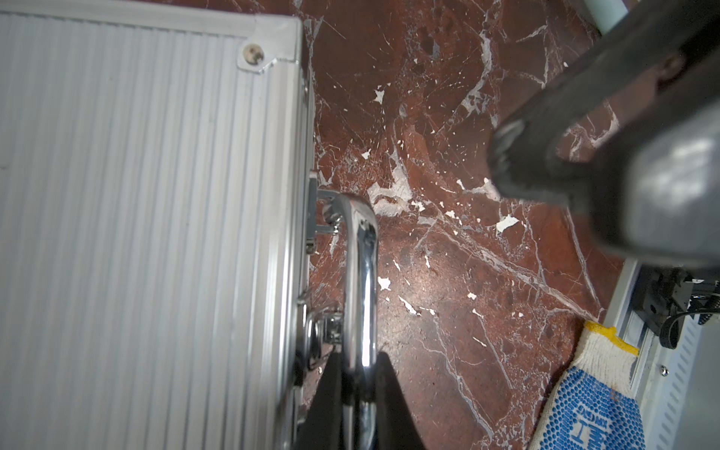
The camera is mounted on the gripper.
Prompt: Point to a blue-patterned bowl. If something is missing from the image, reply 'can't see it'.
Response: can't see it

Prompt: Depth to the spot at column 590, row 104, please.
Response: 0.056 m

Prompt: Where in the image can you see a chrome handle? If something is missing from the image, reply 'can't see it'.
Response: column 360, row 273

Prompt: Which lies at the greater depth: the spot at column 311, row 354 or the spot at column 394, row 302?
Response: the spot at column 394, row 302

